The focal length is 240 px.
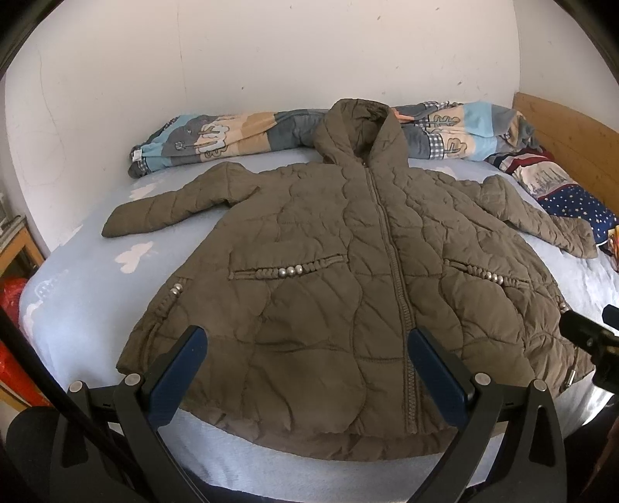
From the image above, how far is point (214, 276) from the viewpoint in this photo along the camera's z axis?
0.261 metres

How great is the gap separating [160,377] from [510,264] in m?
0.369

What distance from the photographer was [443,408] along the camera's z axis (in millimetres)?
65

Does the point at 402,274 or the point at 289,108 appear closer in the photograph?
the point at 402,274

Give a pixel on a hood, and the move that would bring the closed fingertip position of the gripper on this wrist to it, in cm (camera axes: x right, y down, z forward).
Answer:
(359, 127), offset (16.0, -44.4, 52.3)

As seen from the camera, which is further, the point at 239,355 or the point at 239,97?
the point at 239,97

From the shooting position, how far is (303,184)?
0.453m

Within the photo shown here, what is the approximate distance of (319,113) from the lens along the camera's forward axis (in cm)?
72.0

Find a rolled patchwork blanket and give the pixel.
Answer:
(216, 139)

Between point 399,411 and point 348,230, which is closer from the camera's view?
point 399,411

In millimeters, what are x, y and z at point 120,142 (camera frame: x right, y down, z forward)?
(-788, -488, 678)

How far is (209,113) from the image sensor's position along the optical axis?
1103mm

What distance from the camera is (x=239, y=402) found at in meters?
0.159

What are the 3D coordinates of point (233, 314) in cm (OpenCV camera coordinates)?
(-7.4, 5.6, 22.6)

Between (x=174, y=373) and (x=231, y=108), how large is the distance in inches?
55.04

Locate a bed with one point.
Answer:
(77, 309)

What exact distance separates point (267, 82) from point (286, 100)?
0.154 metres

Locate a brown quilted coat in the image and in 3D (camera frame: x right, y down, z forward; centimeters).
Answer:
(328, 278), at (2.2, 2.1, 25.1)

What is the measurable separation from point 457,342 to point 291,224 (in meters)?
0.256

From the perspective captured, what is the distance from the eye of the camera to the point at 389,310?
216 mm

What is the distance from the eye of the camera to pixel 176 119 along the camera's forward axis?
925mm
